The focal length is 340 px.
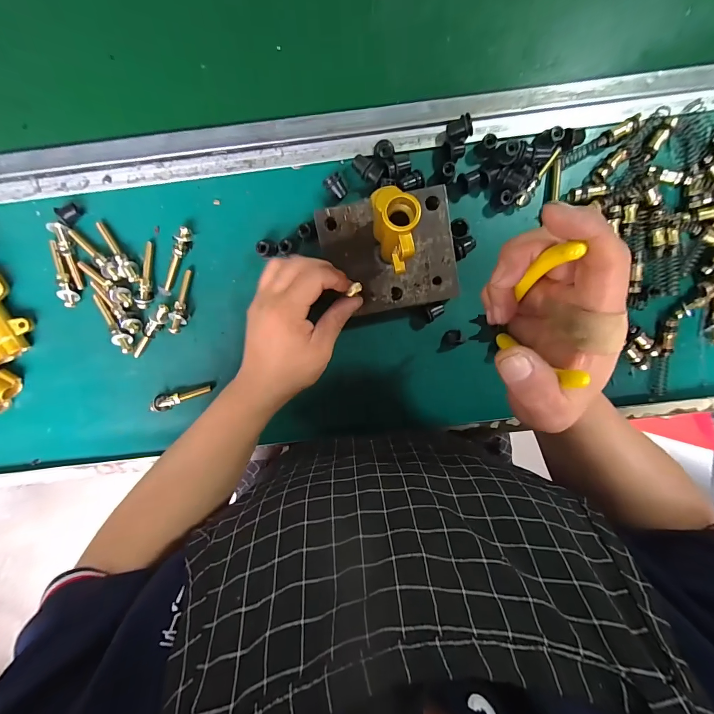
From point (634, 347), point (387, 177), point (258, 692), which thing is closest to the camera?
point (258, 692)

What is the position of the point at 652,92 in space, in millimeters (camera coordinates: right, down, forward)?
(266, -238, 306)

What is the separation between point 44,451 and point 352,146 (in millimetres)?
454

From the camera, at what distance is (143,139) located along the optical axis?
31.0 cm

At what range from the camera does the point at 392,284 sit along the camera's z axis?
31.6 centimetres

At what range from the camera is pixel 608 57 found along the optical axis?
31.4 centimetres

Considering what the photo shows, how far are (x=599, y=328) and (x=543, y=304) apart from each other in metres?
0.035

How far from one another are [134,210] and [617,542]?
1.488 feet

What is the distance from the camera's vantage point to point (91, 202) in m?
0.322

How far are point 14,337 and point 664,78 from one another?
2.167ft

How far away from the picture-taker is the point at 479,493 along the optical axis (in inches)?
8.11

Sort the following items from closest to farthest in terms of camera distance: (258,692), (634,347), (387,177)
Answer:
(258,692) → (387,177) → (634,347)

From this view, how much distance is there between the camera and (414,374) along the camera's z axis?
35.7 centimetres

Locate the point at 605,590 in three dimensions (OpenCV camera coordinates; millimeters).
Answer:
(118, 110, 161)

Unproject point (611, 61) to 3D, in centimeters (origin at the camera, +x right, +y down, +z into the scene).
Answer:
(23.6, -27.4, 31.5)

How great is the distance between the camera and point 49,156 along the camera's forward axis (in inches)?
12.26

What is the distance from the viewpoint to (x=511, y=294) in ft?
0.647

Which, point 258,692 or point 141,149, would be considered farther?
point 141,149

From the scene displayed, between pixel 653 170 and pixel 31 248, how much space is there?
0.584 metres

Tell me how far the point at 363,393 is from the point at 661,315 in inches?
12.24

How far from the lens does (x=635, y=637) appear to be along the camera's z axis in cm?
14.4
